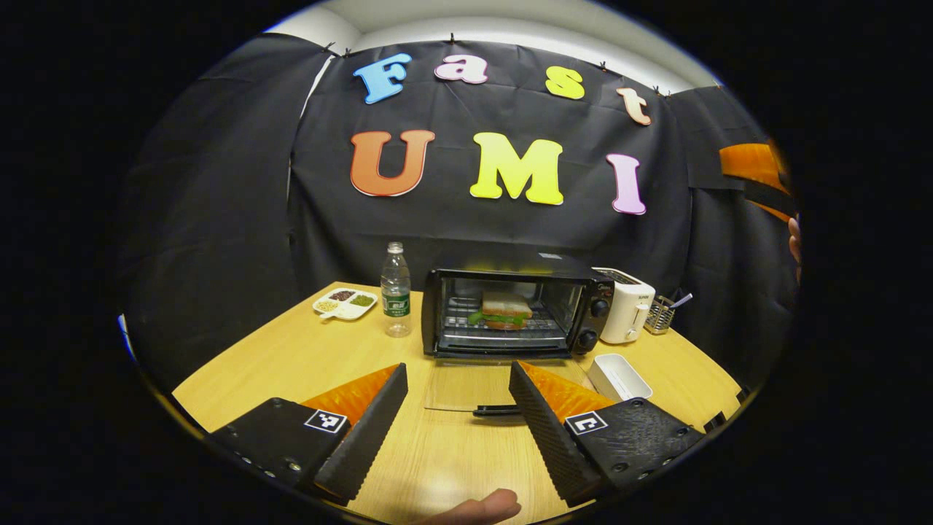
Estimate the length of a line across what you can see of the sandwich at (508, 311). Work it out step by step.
Real span ≈ 10.1 cm
Edge pixels: (481, 308), (531, 314)
Apparent span = sqrt((531 - 481)^2 + (314 - 308)^2) = 50 px
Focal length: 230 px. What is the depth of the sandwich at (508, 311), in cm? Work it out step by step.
Distance from the camera = focal length * real span / apparent span = 230 * 10.1 / 50 = 46.5 cm
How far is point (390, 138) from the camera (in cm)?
71.1
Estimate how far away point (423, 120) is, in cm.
70.4
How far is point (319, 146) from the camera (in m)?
0.668
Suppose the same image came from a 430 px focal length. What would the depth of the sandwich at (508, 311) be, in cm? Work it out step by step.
Distance from the camera = focal length * real span / apparent span = 430 * 10.1 / 50 = 86.9 cm
